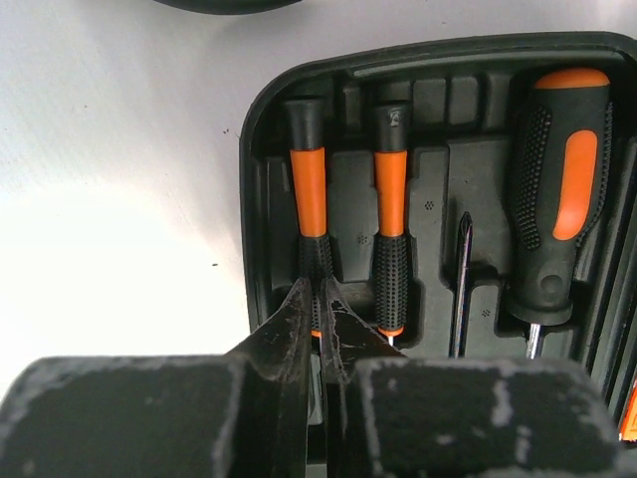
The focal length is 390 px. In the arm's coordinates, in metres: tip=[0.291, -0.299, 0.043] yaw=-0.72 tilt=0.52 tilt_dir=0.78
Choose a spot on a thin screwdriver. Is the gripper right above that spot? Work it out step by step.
Thin screwdriver: at (311, 185)
Going straight down, the gripper lands at: (313, 257)
Offset right in the image ≈ -0.001 m
Offset up in the image ≈ 0.040 m
Image right, in the arm's axes = (cos(yaw), sin(yaw)) = (cos(-0.72), sin(-0.72)) = (0.752, -0.659)
Image up, in the arm's axes = (-sin(yaw), cos(yaw)) = (0.659, 0.752)
Move = offset right · image right + offset up · image up = -0.001 · (0.752, -0.659) + 0.040 · (0.659, 0.752) = (0.026, 0.031) m
Goal = tip + move = (0.291, -0.299) + (0.026, 0.031) = (0.317, -0.268) m
Length of the move = √(0.026² + 0.031²) = 0.040 m
Lined up (within 0.02 m)? 0.040 ≥ 0.02, so no
